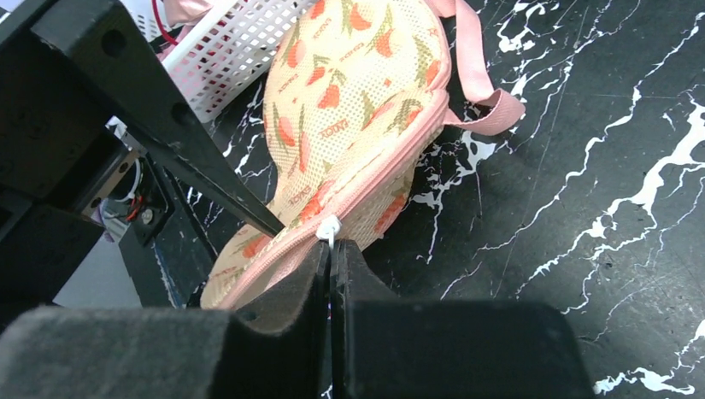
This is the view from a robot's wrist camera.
camera to the surface at (392, 67) distance pls
I need it in mm. Leave out the unit.
228

Depth to the surface at (639, 241), please. I need it in mm. Leave out the unit.
202

Compute the depth of the surface at (637, 158) in camera coordinates. I need it in mm. Leave out the unit.
211

Am I right that the surface at (14, 125) is closer to the camera than the surface at (630, 143), or not? True or false?
True

